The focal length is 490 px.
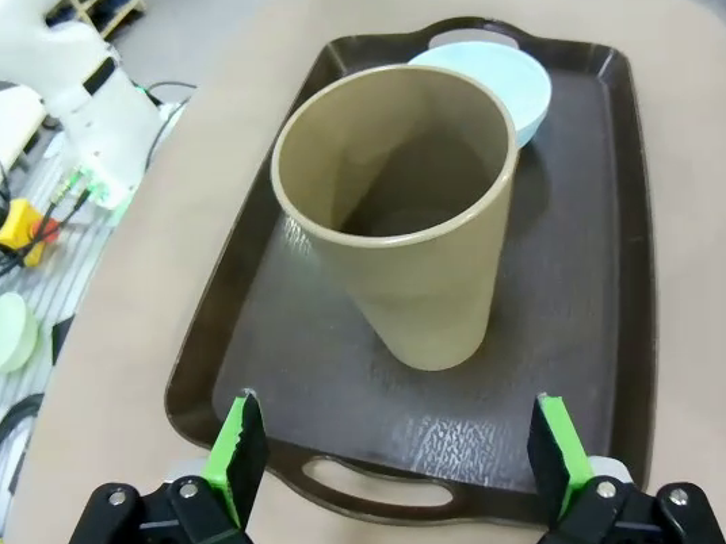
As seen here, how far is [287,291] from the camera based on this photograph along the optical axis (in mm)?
340

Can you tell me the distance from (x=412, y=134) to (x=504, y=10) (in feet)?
1.199

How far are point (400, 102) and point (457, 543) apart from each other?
22.7 centimetres

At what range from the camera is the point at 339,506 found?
0.749 ft

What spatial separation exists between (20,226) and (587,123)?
736 mm

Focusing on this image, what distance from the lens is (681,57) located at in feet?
1.258

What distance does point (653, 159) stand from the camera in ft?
1.088

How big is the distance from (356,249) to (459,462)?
166mm

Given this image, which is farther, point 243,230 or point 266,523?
point 243,230

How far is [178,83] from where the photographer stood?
6.731 ft

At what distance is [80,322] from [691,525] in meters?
0.435

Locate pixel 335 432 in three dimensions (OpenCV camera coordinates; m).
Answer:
(-0.017, 0.096, 0.282)

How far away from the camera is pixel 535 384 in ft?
0.883

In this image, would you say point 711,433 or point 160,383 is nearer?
point 711,433

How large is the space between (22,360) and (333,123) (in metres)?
0.579

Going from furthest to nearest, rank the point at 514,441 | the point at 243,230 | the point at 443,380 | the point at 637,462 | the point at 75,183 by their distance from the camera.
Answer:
the point at 75,183, the point at 243,230, the point at 443,380, the point at 514,441, the point at 637,462

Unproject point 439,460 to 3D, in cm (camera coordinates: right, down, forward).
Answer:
(4.2, 10.7, 26.1)

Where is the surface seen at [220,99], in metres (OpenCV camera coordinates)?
(-0.154, -0.184, 0.489)

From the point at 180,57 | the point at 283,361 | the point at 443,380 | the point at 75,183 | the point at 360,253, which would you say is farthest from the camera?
the point at 180,57

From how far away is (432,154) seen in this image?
0.223 m

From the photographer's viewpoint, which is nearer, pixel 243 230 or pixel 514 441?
pixel 514 441

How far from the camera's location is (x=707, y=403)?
0.237 meters

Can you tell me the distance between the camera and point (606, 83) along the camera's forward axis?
1.245 feet
